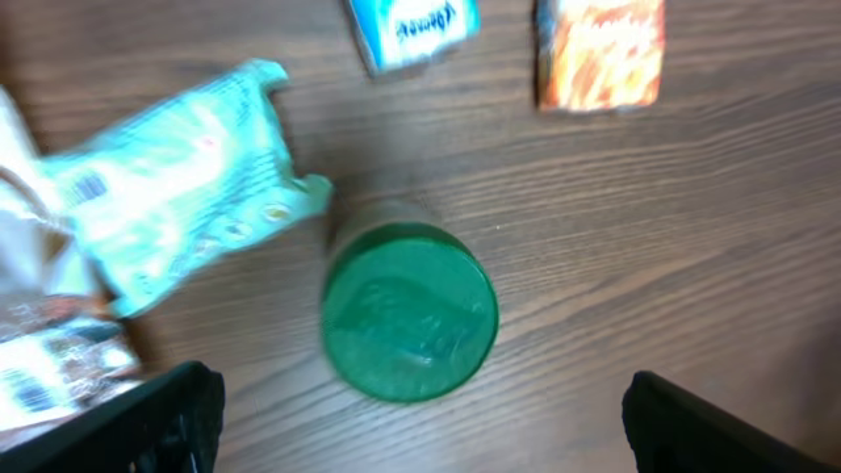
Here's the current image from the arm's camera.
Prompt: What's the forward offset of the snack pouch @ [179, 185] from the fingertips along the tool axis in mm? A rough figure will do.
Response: 107 mm

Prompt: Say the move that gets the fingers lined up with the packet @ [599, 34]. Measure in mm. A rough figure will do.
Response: Right 83 mm / up 70 mm

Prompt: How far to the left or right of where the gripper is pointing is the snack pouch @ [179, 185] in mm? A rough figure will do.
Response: Left 107 mm

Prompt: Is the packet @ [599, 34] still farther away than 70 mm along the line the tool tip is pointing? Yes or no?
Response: Yes

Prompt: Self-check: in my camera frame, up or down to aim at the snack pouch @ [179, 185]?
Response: Up

